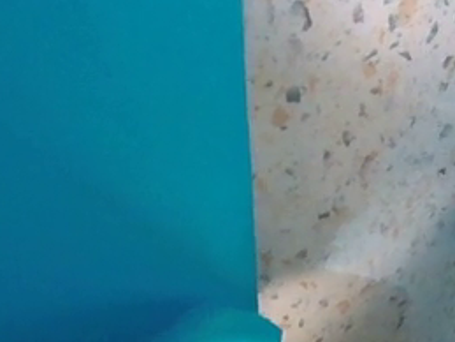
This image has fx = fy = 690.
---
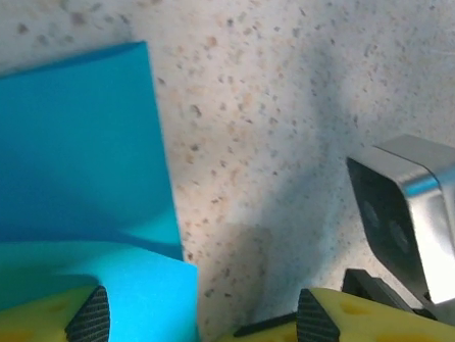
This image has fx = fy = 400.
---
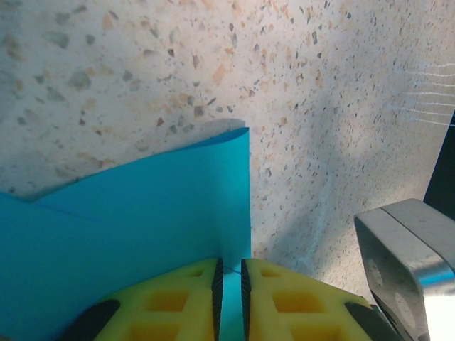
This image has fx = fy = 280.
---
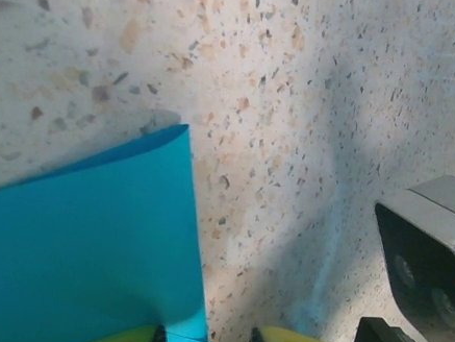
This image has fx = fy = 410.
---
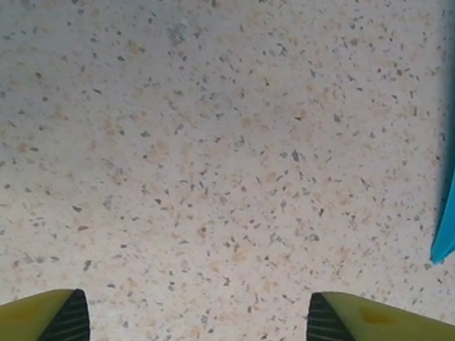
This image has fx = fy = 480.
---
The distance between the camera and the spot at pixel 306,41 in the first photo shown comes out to 4 inches.
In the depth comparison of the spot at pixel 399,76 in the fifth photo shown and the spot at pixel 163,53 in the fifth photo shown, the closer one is the spot at pixel 163,53 in the fifth photo shown.
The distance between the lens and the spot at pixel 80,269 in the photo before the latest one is 3 inches.
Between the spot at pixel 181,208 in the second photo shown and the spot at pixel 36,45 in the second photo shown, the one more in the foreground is the spot at pixel 36,45 in the second photo shown.
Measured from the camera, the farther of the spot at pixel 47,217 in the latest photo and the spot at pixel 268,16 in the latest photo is the spot at pixel 268,16 in the latest photo.
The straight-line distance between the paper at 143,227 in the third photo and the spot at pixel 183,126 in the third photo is 1 inch.
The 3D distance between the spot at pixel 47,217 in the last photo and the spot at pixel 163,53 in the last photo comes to 3 inches.
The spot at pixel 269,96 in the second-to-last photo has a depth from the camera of 4 inches.
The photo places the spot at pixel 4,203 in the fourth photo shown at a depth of 2 inches.
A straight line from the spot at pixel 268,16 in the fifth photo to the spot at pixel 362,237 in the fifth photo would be 4 inches long.
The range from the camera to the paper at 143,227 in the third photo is 3 inches.
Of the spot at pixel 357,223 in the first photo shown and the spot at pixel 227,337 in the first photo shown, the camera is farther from the spot at pixel 357,223 in the first photo shown.
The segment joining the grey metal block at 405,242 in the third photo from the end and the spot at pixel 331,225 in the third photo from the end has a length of 4 inches.
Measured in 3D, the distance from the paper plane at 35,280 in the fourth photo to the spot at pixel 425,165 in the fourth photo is 10 inches.
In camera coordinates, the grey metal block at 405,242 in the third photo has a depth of 3 inches.
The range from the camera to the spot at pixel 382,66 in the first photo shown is 4 inches.
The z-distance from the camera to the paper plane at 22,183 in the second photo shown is 3 inches.
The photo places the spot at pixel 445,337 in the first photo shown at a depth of 6 inches.
